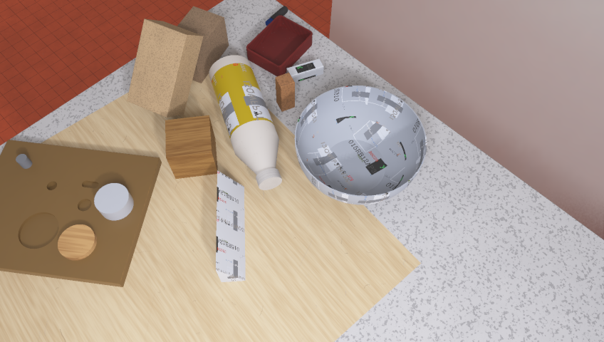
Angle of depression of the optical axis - 61 degrees
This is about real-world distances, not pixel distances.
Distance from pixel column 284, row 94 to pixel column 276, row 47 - 12 centimeters
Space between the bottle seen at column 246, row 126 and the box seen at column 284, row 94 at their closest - 2 centimeters
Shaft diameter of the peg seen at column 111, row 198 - 4 centimeters
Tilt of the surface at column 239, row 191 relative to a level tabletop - 59 degrees
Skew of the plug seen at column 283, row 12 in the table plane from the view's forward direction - 38 degrees
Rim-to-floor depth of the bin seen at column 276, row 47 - 2 centimeters
